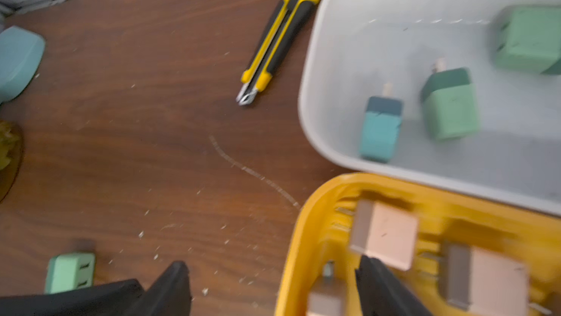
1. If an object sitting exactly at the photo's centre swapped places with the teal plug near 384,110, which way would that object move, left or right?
right
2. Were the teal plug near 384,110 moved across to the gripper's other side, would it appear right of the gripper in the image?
no
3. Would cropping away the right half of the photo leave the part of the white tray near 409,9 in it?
no
